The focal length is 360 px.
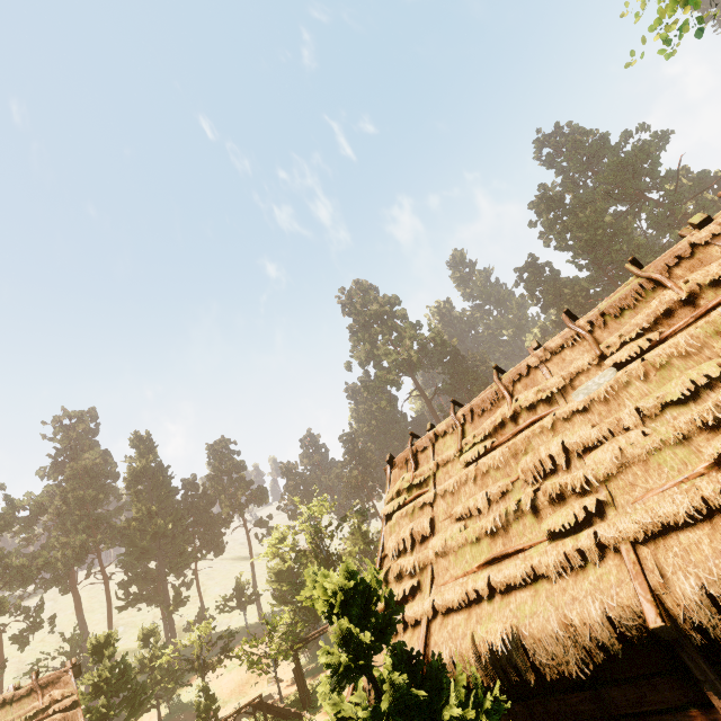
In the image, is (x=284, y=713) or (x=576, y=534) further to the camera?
(x=284, y=713)

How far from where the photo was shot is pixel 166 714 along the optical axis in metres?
35.6

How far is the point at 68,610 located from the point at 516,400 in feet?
339

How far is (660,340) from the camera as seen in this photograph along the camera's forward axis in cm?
667

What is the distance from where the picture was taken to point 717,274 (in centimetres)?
642

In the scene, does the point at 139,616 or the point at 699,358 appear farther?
the point at 139,616

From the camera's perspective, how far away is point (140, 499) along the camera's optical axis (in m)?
52.4

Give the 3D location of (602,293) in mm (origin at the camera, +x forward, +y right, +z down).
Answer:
(59062, 39590, -10982)

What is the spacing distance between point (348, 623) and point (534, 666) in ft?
10.7

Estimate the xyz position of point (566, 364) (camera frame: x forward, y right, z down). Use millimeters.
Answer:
(8461, 4825, 93)

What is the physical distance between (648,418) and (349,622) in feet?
18.9

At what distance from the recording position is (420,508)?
952cm

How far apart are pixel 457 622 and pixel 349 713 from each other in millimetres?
2446

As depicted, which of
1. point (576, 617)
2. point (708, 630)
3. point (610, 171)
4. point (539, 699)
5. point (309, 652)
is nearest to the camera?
point (708, 630)

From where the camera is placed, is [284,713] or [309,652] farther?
[309,652]

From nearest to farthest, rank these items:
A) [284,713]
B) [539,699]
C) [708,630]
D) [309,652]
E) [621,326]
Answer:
[708,630]
[539,699]
[621,326]
[284,713]
[309,652]

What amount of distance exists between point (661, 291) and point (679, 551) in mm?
5315

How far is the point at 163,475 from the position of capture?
179 ft

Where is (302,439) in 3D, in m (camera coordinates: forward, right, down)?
(77.75, -12.51, 17.13)

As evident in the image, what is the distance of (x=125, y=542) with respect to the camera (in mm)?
49000

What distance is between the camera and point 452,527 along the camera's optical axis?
318 inches

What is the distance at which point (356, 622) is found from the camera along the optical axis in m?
5.37

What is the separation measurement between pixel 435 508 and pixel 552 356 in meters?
4.81
